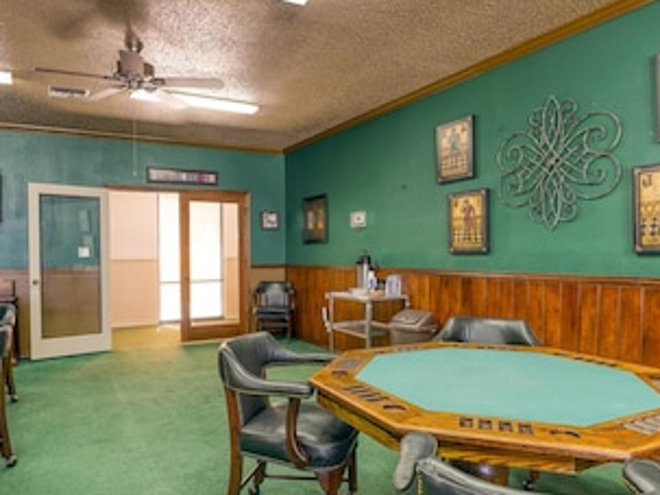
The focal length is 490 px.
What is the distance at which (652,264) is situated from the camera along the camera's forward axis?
318cm

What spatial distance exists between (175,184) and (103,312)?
2.00 meters

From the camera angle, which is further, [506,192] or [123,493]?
[506,192]

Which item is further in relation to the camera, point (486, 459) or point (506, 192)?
point (506, 192)

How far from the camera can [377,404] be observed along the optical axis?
5.16 feet

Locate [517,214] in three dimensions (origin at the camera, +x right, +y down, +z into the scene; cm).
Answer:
(145, -24, 401)

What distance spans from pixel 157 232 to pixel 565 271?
22.0 ft

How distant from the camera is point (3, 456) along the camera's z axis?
2.83m

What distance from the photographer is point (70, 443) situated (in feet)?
10.3

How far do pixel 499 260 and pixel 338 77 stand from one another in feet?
6.99

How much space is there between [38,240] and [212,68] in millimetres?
3393

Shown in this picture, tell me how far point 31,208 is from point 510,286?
5.41 m

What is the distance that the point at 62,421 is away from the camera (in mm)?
3557

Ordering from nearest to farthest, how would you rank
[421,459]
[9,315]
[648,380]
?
[421,459], [648,380], [9,315]

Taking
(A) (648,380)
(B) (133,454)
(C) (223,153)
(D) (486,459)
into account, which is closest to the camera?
(D) (486,459)

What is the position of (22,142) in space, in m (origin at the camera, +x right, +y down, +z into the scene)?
(-3.85, -1.29, 5.92)

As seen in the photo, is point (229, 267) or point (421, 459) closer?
point (421, 459)

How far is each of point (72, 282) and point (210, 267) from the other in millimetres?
2659

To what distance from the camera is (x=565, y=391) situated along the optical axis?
179 cm

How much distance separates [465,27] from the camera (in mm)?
3581

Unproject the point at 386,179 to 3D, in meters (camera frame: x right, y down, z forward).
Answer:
(0.58, -0.72, 5.44)

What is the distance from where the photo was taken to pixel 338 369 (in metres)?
2.05

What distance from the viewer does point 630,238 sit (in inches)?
129
